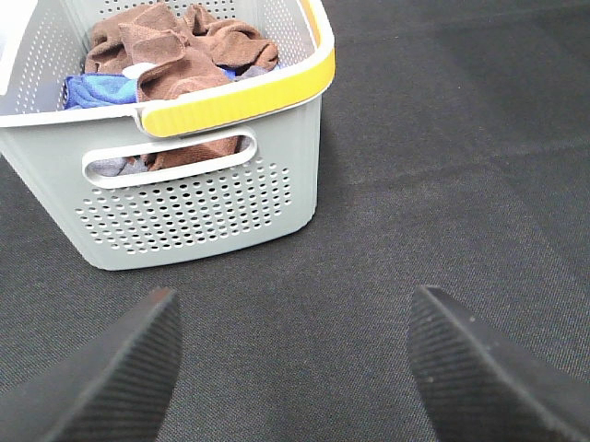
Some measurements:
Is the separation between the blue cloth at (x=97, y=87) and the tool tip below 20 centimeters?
no
